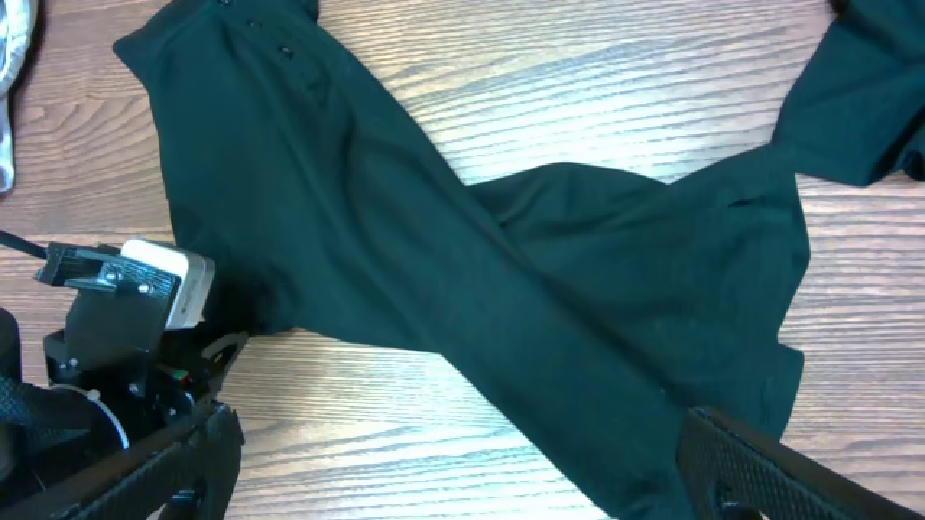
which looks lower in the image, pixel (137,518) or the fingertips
pixel (137,518)
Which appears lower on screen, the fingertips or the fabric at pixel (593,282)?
the fingertips
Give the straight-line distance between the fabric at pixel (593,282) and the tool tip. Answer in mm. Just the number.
264
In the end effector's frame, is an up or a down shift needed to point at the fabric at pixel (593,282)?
down
